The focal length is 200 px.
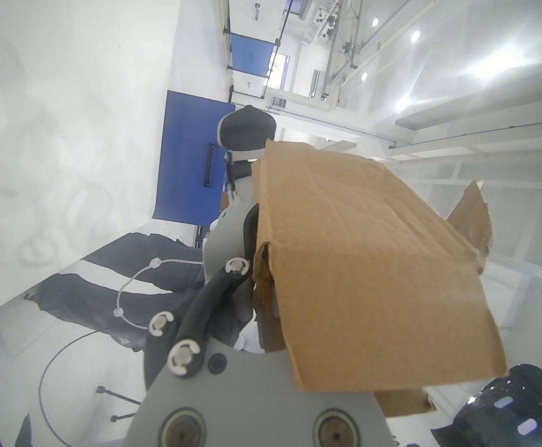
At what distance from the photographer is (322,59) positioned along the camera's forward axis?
19.981 feet

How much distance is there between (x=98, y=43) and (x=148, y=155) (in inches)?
9.80

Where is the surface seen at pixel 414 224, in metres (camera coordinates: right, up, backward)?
(0.067, 0.000, -0.088)

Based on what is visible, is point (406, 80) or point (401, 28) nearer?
point (401, 28)

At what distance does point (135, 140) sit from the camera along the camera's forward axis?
0.414 metres

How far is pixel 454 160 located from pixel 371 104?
2814mm

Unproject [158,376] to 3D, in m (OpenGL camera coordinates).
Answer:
(-0.030, -0.044, -0.055)

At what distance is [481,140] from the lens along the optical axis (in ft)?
12.266

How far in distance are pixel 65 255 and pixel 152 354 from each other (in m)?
0.324

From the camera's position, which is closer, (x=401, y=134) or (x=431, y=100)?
(x=431, y=100)

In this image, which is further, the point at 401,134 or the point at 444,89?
the point at 401,134

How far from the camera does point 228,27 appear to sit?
3.618 m

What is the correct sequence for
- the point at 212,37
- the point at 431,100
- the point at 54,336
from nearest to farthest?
the point at 54,336
the point at 212,37
the point at 431,100

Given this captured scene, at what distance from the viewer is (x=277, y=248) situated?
0.234 ft

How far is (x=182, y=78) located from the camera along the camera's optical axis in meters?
2.351

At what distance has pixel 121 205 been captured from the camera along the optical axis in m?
0.402

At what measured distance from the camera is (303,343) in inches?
2.25

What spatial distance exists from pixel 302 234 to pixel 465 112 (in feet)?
20.225

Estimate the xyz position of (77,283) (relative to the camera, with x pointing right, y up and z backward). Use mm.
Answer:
(-811, -262, -837)

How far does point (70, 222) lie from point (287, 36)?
25.757 feet

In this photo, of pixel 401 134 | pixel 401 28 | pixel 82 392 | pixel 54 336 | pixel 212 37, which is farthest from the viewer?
pixel 401 134

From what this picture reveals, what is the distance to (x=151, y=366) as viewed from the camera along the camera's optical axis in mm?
60

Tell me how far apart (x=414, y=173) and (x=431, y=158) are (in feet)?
1.938
